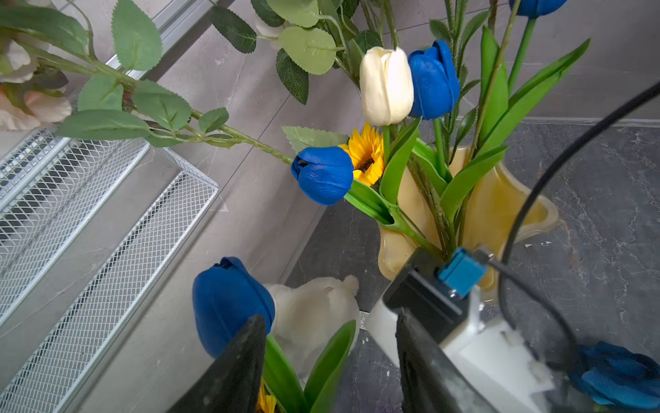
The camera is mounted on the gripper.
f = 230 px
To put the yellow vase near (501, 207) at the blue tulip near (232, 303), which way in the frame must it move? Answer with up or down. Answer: down
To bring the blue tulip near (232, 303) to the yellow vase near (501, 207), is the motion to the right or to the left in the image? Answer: right
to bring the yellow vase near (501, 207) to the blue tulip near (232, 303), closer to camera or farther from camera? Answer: closer
